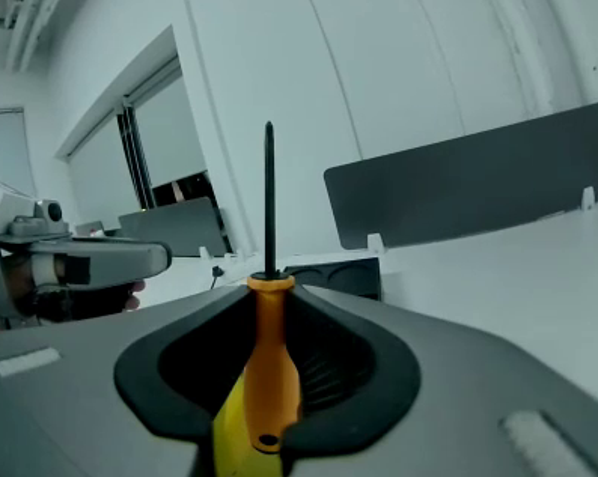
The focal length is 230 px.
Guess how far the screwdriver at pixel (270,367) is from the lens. Approximately 12.7 cm
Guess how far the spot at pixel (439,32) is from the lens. Approximately 40.1 cm
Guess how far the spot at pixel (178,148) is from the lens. Approximately 103.2 cm
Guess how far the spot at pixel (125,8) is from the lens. Approximately 59.9 cm
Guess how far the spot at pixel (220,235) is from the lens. Approximately 81.5 cm
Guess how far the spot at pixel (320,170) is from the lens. Approximately 67.8 cm
